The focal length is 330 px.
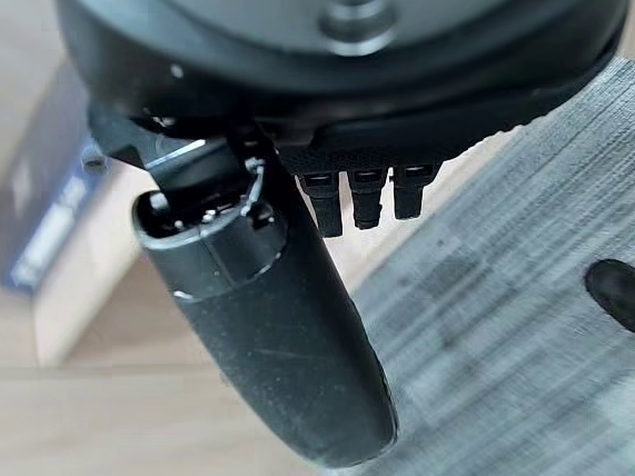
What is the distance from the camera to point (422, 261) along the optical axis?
0.663 m

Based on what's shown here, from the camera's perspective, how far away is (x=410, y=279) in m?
0.666

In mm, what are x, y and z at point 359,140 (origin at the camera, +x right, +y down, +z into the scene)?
(8, -19, 68)

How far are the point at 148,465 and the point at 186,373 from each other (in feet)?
0.409

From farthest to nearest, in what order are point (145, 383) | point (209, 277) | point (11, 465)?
point (145, 383), point (11, 465), point (209, 277)

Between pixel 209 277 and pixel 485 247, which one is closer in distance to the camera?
pixel 209 277

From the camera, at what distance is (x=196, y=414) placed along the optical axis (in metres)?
0.494

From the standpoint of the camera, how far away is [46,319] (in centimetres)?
40.4

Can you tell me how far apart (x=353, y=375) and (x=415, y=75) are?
0.211ft

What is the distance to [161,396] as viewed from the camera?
1.535 feet

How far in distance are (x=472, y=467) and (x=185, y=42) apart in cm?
67.1

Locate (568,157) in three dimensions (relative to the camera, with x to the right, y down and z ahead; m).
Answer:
(0.429, -0.137, 0.575)

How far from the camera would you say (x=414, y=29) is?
0.048 meters

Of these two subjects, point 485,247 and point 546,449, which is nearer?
point 546,449

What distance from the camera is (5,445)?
12.92 inches

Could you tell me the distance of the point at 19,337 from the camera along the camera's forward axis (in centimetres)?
37.8

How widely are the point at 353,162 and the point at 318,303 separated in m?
0.032

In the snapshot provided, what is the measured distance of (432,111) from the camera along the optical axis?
0.060 meters

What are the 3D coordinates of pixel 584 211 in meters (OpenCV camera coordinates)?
(0.431, -0.042, 0.539)

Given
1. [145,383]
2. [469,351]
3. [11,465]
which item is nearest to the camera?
[11,465]

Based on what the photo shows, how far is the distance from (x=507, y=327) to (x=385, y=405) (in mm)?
555

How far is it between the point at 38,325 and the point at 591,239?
77.4cm

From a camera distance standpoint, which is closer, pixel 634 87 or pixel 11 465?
pixel 11 465
